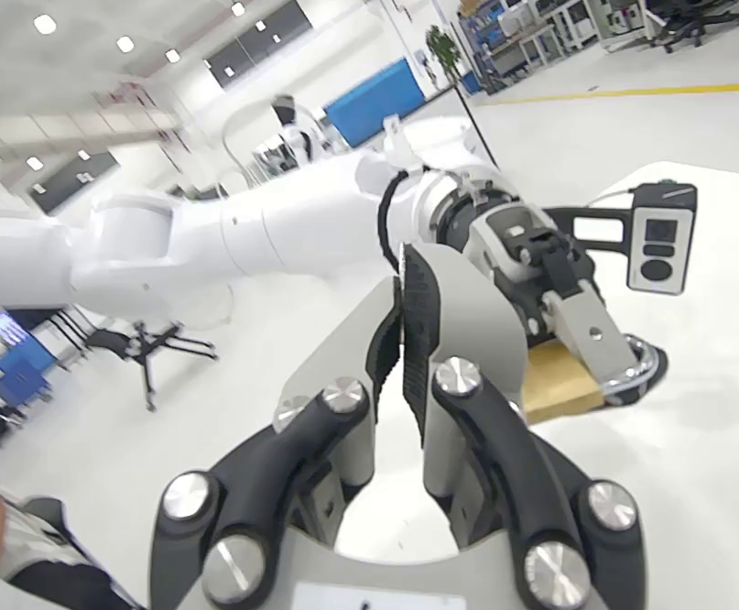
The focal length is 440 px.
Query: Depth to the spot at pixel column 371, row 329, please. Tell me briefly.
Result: 0.11 metres, roughly.
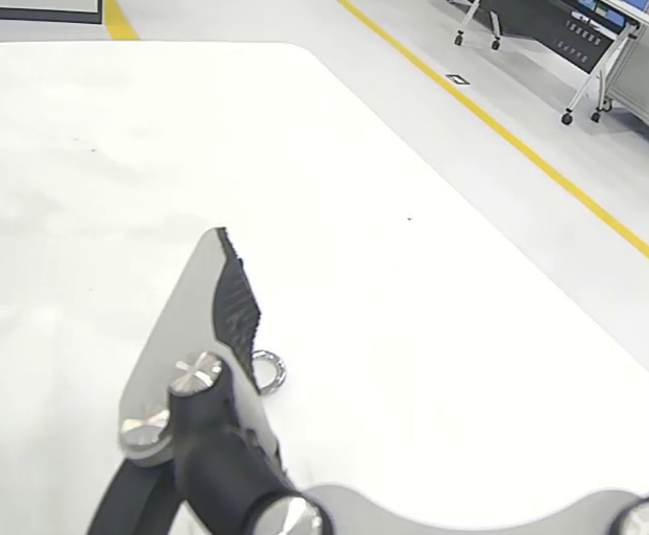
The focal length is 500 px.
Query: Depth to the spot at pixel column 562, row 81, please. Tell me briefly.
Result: 3.34 metres, roughly.
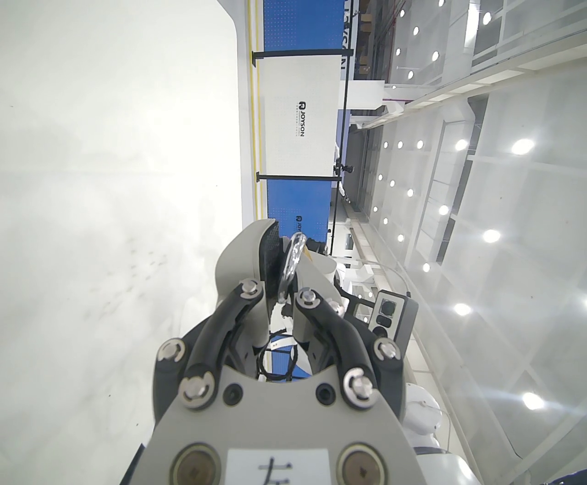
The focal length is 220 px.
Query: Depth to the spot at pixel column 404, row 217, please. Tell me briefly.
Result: 6.26 metres, roughly.
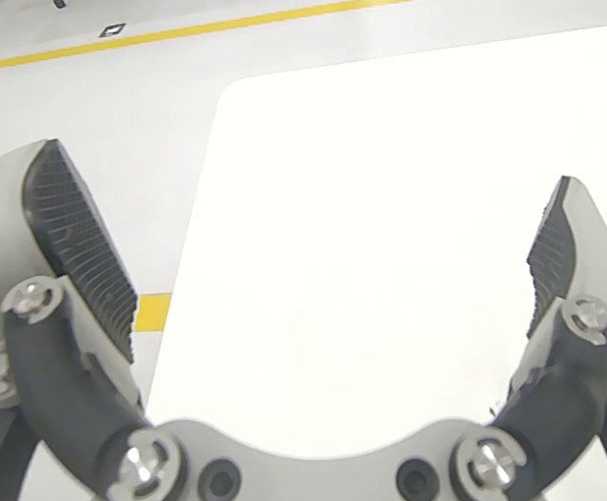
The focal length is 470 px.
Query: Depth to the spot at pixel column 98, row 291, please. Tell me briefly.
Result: 0.11 metres, roughly.
